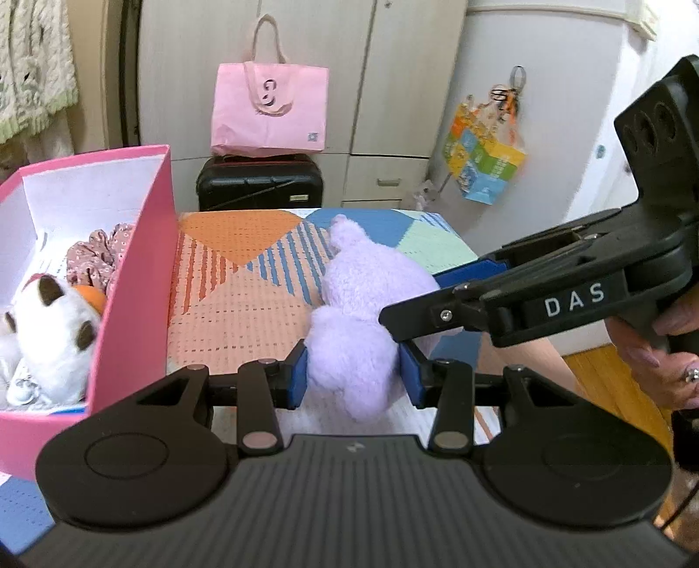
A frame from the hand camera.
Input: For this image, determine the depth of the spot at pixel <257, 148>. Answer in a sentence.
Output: The distance between the lens and the spot at pixel <257, 148> is 80.9 cm.
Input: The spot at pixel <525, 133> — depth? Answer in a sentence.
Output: The spot at pixel <525, 133> has a depth from the camera of 75.1 cm.
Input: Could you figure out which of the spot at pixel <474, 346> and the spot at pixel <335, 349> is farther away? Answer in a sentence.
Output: Seen from the camera, of the spot at pixel <474, 346> and the spot at pixel <335, 349> the further one is the spot at pixel <474, 346>.
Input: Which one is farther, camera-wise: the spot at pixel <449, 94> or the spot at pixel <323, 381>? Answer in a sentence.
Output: Between the spot at pixel <449, 94> and the spot at pixel <323, 381>, the more distant from the lens is the spot at pixel <449, 94>.
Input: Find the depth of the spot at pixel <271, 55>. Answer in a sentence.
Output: From the lens, the spot at pixel <271, 55> is about 77.8 cm away.
